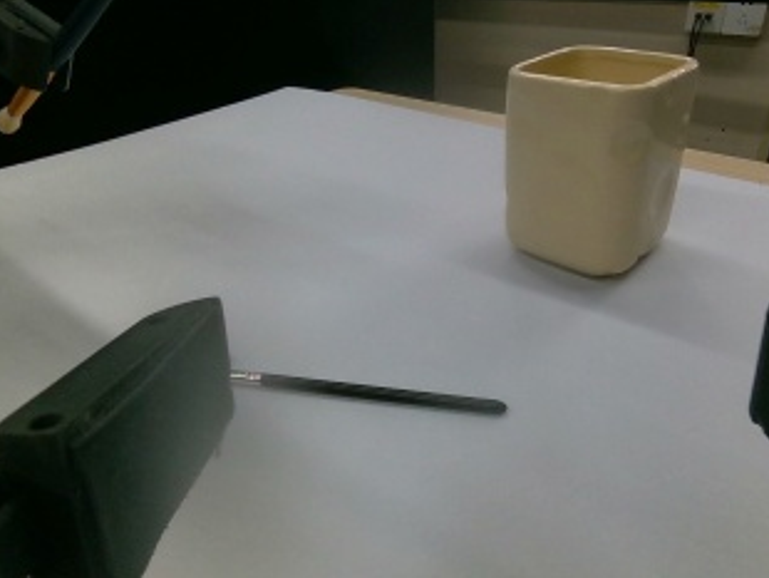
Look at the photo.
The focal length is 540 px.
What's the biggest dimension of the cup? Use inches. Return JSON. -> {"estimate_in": 5.3}
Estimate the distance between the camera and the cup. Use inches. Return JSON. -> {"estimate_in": 9.9}
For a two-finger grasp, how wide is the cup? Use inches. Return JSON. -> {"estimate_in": 3.7}
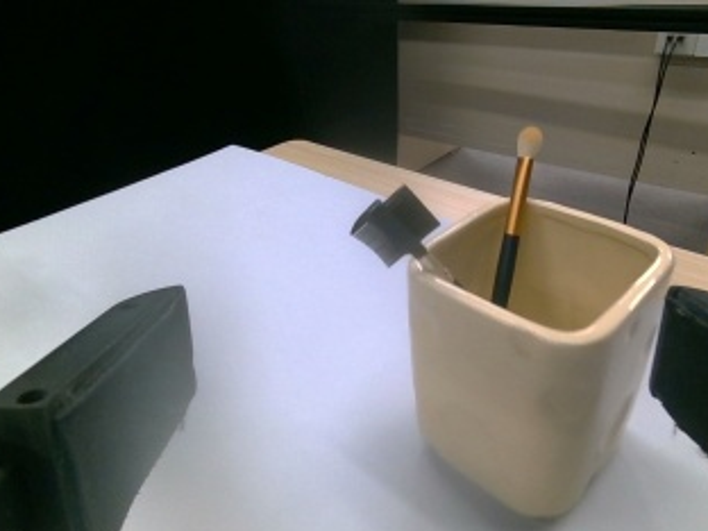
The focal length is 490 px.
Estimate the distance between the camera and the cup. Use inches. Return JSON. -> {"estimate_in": 6.4}
